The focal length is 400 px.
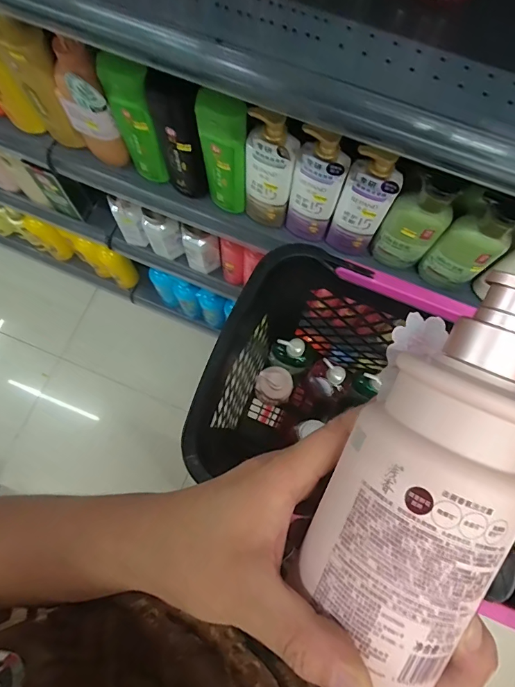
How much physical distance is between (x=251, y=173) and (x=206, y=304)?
63.6 cm

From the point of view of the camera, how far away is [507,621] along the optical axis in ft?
1.635

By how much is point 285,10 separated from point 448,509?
1.572 feet

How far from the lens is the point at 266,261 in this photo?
58.4 cm

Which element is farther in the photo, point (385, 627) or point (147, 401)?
point (147, 401)

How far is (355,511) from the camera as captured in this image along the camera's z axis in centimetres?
17.6

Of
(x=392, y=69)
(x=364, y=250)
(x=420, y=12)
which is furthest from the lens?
(x=364, y=250)

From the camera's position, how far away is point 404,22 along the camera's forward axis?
0.472 meters

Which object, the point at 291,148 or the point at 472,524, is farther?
the point at 291,148

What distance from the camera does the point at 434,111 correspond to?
1.346 feet

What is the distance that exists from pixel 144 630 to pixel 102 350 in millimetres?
1457

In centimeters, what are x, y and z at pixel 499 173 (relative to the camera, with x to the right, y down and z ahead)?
(26.4, -18.6, 43.9)

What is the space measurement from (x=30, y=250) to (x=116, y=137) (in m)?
1.031

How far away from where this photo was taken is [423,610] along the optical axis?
6.34 inches

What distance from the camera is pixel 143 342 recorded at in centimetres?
156.5

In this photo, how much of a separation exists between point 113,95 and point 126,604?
24.40 inches

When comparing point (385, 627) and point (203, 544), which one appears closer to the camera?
point (385, 627)

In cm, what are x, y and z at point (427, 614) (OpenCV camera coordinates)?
(6.8, 10.9, 16.1)

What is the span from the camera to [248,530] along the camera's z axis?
0.651 ft

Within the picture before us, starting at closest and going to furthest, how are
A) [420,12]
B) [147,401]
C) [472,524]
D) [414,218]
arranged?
[472,524]
[420,12]
[414,218]
[147,401]

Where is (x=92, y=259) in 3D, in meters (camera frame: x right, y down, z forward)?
(-0.513, -0.260, 1.251)

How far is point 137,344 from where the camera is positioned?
1.574 metres

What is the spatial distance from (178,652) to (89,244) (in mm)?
1144
